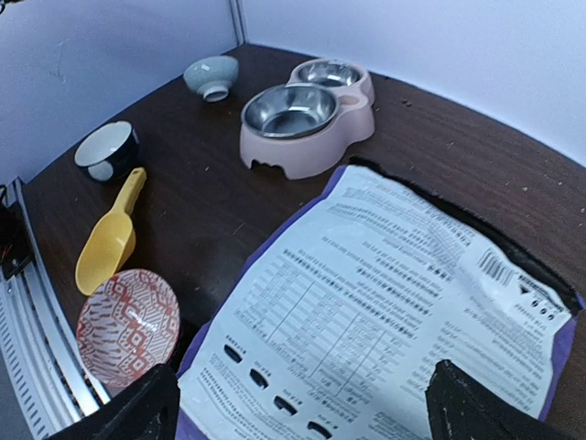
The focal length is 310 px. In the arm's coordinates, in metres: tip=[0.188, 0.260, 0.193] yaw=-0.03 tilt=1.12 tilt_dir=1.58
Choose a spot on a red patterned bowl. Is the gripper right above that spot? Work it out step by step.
Red patterned bowl: pixel (126, 334)
Going straight down, the gripper lands at: (316, 410)
Error right in the picture ≈ -0.195 m
Error up in the picture ≈ 0.069 m
Picture right, in the arm's axes = (cos(yaw), sin(yaw)) = (cos(-0.03), sin(-0.03)) = (1.000, -0.030)
Picture up, in the arm's axes = (-sin(yaw), cos(yaw)) = (0.030, 1.000)
Move = error right × picture right + error up × picture up = -0.195 × (1.000, -0.030) + 0.069 × (0.030, 1.000) = (-0.193, 0.075) m
Target = tip + move = (0.188, 0.260) + (-0.193, 0.075) = (-0.005, 0.335) m
Length of the move = √((-0.193)² + 0.075²) = 0.207 m
Lined up (within 0.02 m)? 0.207 ≥ 0.02, so no
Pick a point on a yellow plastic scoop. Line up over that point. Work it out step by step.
Yellow plastic scoop: pixel (108, 247)
Going straight down, the gripper lands at: (316, 410)
Error right in the picture ≈ -0.252 m
Error up in the picture ≈ 0.174 m
Picture right, in the arm's axes = (cos(yaw), sin(yaw)) = (cos(-0.03), sin(-0.03)) = (1.000, -0.030)
Picture up, in the arm's axes = (-sin(yaw), cos(yaw)) = (0.030, 1.000)
Move = error right × picture right + error up × picture up = -0.252 × (1.000, -0.030) + 0.174 × (0.030, 1.000) = (-0.247, 0.182) m
Target = tip + move = (0.188, 0.260) + (-0.247, 0.182) = (-0.059, 0.442) m
Length of the move = √((-0.247)² + 0.182²) = 0.307 m
Lined up before moving (within 0.02 m)? 0.307 ≥ 0.02, so no
